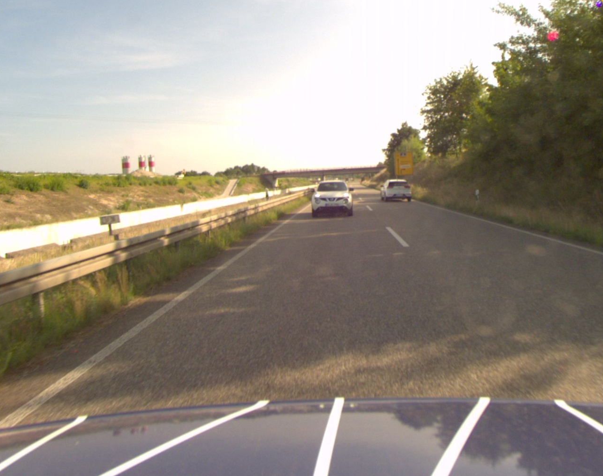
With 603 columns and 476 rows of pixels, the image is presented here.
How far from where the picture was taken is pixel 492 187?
85.5ft

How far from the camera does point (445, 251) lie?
9.46m

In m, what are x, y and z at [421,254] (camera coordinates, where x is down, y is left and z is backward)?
(0.35, -2.67, -9.22)

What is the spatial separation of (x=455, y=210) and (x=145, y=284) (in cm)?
1690

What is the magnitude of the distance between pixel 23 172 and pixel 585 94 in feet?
277

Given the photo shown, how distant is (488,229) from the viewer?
42.8ft

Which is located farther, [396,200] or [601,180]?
[396,200]

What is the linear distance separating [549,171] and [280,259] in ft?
52.3

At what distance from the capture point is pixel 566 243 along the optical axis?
9791mm

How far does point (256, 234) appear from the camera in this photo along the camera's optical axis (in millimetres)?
13896

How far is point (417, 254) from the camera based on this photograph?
9.28 meters

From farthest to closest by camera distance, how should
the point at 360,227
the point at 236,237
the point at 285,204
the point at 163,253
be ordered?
1. the point at 285,204
2. the point at 360,227
3. the point at 236,237
4. the point at 163,253

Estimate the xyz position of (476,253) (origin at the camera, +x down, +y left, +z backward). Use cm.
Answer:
(33, -385, -909)

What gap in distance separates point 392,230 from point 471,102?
3501 cm

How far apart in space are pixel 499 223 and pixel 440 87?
37670mm

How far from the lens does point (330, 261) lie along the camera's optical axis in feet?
29.5

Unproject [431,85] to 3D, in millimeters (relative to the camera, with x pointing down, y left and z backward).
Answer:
(-18665, -16272, -49653)

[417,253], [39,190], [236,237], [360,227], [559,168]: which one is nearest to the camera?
[417,253]

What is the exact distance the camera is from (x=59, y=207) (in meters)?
67.4

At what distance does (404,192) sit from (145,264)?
21591mm

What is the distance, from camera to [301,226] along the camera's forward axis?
15.8 m

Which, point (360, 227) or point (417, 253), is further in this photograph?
point (360, 227)

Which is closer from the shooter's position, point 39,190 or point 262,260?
point 262,260
